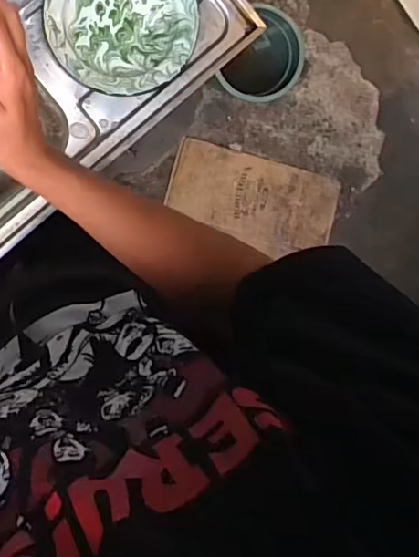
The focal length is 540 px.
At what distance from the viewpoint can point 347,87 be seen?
5.371 ft

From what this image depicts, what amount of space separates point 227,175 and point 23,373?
1.227 metres

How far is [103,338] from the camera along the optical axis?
44.3 cm

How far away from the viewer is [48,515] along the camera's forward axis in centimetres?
29.4

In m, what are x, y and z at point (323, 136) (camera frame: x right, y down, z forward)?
(0.342, -0.437, 1.664)

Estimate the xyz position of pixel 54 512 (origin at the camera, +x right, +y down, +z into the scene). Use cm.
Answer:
(-7.9, 11.0, 29.4)

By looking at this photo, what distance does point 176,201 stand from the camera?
1551mm

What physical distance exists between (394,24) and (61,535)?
1735 mm

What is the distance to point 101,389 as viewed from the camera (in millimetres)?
388

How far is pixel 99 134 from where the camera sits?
72.6cm

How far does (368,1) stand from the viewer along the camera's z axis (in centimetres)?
161.4

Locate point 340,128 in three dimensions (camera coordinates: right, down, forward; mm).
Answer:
(392, -462, 1675)

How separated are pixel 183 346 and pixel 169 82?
45.7 centimetres

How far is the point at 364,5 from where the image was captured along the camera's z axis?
1626 millimetres

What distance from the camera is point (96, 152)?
28.69 inches
